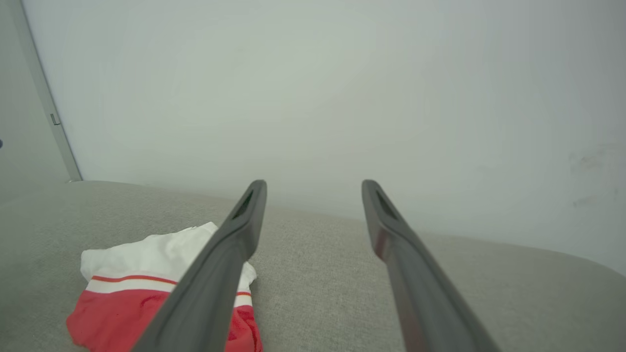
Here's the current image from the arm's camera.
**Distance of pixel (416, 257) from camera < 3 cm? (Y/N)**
N

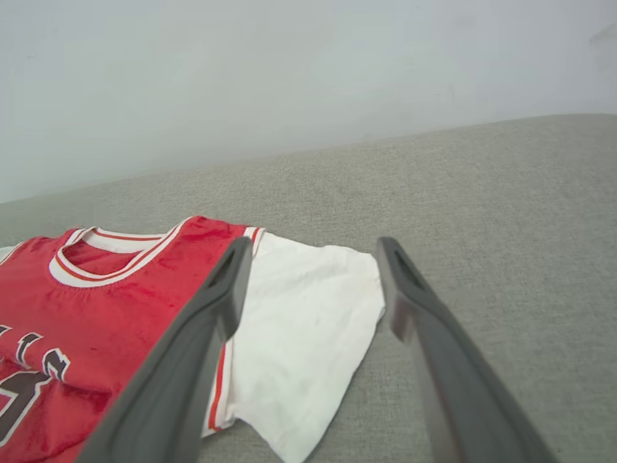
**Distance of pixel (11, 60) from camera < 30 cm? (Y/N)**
N

